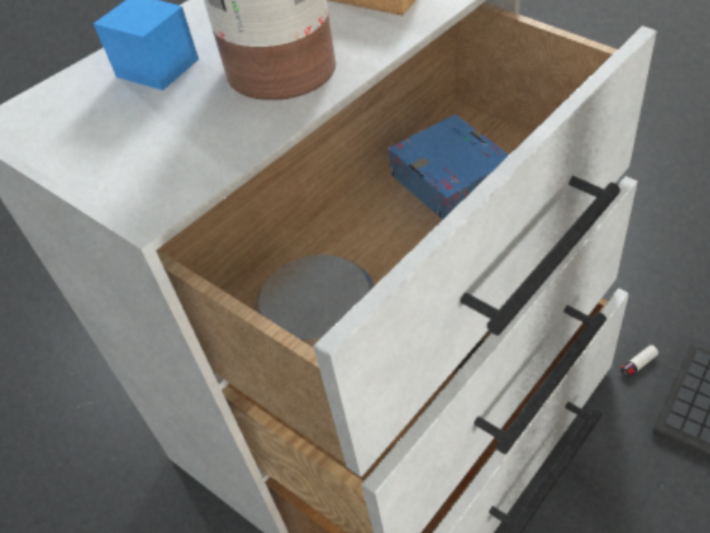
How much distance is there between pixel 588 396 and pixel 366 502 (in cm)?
39.8

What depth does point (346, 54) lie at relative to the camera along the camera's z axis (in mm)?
548

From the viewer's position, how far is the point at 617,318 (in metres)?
0.756

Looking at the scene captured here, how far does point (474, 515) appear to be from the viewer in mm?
644

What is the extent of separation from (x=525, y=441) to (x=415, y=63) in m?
0.350

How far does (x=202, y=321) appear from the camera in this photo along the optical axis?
49.4 centimetres

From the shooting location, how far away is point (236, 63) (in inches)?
20.00

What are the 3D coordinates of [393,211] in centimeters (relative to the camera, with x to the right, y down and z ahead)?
(3.3, -4.6, 64.0)

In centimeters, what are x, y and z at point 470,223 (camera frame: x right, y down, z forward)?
(6.8, -2.5, 44.3)

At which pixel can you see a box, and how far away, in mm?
(444, 163), 627 mm

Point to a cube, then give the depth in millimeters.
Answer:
(148, 41), 515 millimeters

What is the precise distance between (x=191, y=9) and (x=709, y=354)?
64.9cm

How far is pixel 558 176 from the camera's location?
20.59 inches

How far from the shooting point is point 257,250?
0.605 m

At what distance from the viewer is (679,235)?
977 mm
